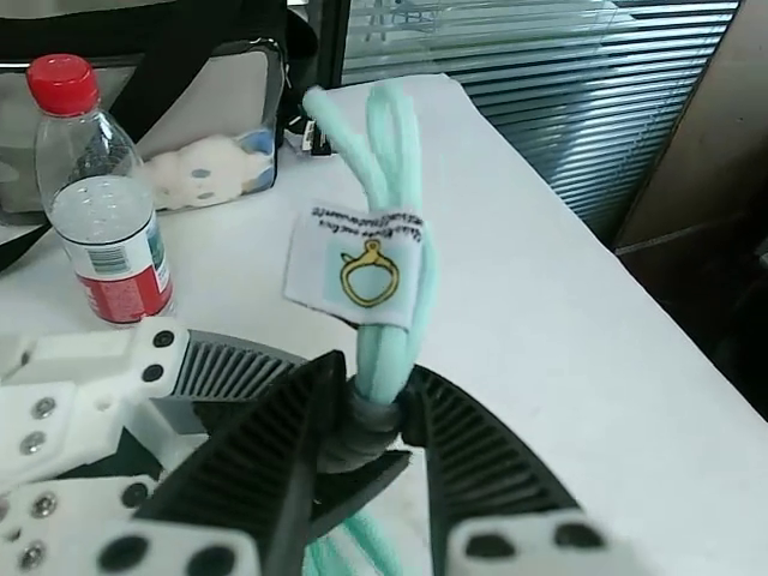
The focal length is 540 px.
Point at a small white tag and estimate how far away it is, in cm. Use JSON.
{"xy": [353, 270], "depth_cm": 11.5}
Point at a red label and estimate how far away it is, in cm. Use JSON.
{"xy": [124, 300], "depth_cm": 37.4}
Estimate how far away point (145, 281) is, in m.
0.373
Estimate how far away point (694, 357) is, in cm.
51.1
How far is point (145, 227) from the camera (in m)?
0.348
